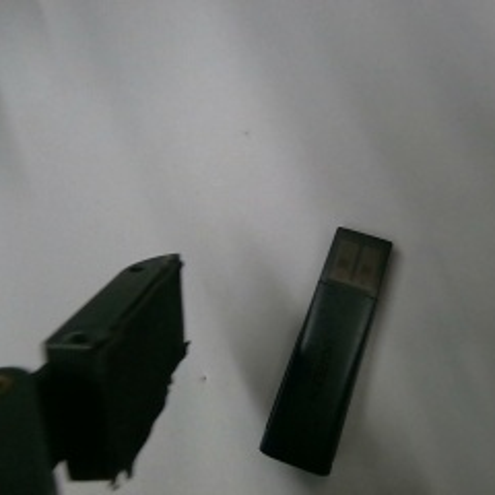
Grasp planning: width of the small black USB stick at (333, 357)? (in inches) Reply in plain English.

Edge to edge, the small black USB stick at (333, 357) spans 0.7 in.

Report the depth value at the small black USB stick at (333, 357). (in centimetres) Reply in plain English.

The depth of the small black USB stick at (333, 357) is 11.4 cm.

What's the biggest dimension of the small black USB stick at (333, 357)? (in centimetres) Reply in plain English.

The length of the small black USB stick at (333, 357) is about 6.1 cm.

